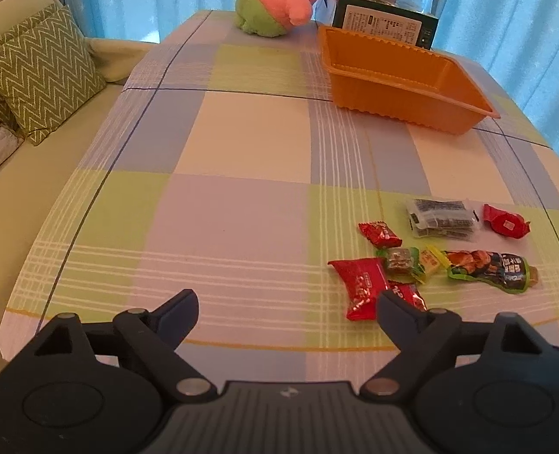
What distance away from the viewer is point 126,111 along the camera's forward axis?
38.6 centimetres

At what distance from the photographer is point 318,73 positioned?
19.38 inches

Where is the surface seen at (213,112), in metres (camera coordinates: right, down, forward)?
(-0.086, -0.148, 0.397)

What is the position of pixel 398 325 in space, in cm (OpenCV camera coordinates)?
(4.5, 3.8, 11.5)

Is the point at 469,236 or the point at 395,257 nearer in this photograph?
the point at 395,257

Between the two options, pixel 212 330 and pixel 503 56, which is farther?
pixel 503 56

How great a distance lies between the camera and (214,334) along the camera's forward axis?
23.3 centimetres

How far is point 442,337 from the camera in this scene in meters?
0.077

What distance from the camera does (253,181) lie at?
0.331m

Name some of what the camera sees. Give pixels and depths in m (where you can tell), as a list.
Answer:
- long green-edged pouch (489,268): 0.268 m
- green box (385,24): 0.488 m
- red candy (505,220): 0.309 m
- empty orange tray (400,80)
- pink-and-green plush (282,3): 0.505 m
- dark seaweed pack (440,218): 0.298 m

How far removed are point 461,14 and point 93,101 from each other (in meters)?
1.215

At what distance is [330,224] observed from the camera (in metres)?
0.309

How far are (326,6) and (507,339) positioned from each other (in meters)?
0.720

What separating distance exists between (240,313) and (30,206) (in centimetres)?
74.7

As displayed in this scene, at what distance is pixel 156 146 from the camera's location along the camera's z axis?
1.148 feet

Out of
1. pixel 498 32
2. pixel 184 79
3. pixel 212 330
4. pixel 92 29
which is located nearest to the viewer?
pixel 212 330

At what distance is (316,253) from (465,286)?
155 millimetres

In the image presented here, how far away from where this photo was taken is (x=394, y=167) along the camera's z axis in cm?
37.1
